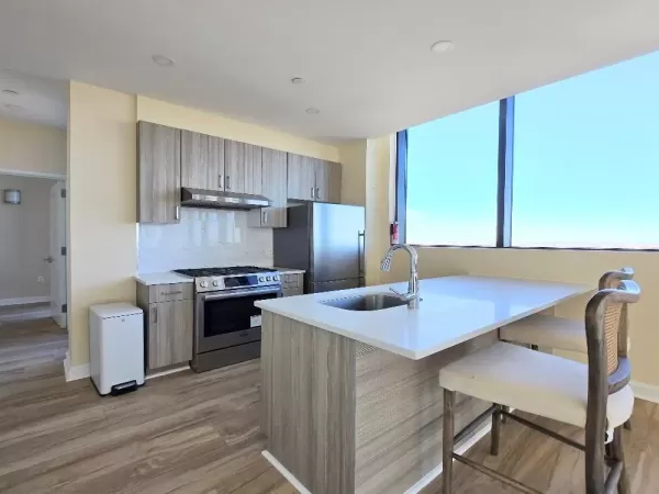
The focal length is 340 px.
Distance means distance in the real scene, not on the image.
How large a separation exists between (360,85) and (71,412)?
10.6 ft

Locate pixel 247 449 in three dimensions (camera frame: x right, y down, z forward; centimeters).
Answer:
(-47, 115, 189)

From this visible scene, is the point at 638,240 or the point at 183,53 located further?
the point at 638,240

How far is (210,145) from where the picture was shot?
10.9ft

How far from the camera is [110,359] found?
8.18ft

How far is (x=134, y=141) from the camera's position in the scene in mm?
3018

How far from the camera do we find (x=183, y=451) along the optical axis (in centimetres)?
186

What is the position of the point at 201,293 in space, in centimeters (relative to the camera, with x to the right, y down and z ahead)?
(-114, 41, 295)

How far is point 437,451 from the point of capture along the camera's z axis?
1754 millimetres

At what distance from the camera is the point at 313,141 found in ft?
14.5

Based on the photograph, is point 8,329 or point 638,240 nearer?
point 638,240

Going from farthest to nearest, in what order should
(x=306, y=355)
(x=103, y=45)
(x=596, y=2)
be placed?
1. (x=103, y=45)
2. (x=596, y=2)
3. (x=306, y=355)

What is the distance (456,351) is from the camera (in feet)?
6.30

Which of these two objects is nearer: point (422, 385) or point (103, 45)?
point (422, 385)

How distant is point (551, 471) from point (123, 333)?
9.55ft

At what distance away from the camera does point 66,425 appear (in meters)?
2.08

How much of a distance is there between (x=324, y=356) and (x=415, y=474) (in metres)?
0.77

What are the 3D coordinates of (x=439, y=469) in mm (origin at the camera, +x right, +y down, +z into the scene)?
(563, 1143, 1755)

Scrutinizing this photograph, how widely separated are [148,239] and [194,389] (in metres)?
1.51

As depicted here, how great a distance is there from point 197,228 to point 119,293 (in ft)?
3.22

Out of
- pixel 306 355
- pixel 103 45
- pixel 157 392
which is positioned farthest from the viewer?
pixel 157 392

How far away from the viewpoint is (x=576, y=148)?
301 cm

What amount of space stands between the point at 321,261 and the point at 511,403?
2.64m
